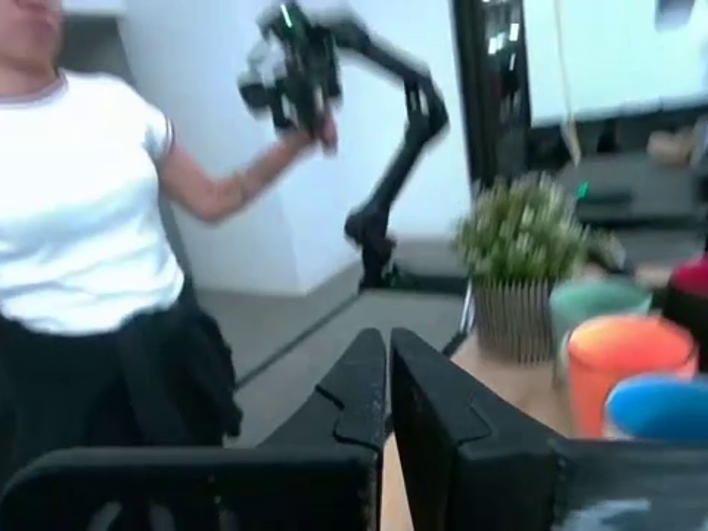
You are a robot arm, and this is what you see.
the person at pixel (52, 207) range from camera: 0.64 metres.
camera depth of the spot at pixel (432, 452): 0.07 metres.
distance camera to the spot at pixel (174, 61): 3.01 metres.
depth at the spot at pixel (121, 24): 3.11 metres.
